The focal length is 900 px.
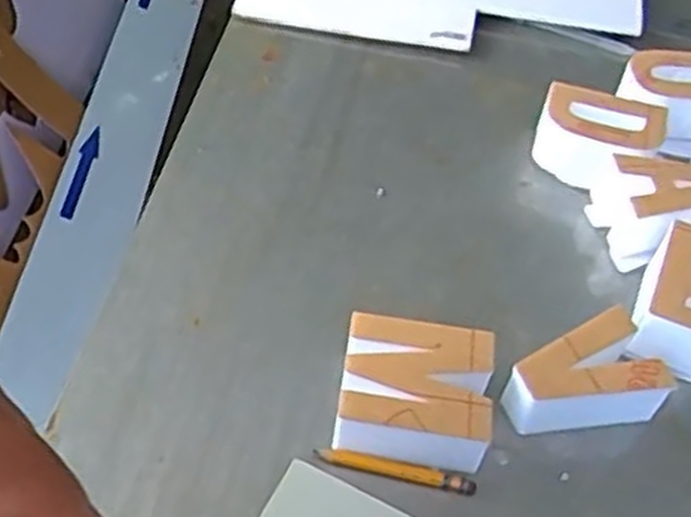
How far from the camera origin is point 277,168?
65.3 cm

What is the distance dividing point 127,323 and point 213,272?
0.070 metres

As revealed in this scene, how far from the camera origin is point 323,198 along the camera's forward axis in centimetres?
64.4

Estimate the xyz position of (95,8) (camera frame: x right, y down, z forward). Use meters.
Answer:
(-0.488, -0.491, 1.734)

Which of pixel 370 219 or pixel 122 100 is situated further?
pixel 122 100

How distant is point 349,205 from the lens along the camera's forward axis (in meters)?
0.645

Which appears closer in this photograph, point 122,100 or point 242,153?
point 242,153

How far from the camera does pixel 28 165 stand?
1.529 m

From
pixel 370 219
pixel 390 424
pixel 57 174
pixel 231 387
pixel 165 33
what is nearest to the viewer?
pixel 390 424

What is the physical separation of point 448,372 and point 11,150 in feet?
3.920

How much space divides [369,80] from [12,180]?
0.974 m

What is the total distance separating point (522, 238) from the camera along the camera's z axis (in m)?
0.649

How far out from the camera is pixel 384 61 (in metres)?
0.730

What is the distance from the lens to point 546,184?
26.68 inches

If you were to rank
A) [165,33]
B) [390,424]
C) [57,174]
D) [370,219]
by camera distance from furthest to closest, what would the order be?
1. [165,33]
2. [57,174]
3. [370,219]
4. [390,424]

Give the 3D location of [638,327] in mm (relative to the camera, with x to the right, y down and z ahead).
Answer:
(173, 41, 551)

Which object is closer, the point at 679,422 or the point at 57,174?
the point at 679,422

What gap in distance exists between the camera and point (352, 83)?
2.341 ft

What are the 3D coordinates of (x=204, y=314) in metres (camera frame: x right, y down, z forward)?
(-0.091, 0.036, 0.579)

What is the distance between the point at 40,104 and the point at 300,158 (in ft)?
3.436

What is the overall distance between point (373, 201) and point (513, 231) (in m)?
0.101

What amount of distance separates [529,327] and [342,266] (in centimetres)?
13.0

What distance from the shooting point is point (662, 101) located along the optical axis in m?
0.691
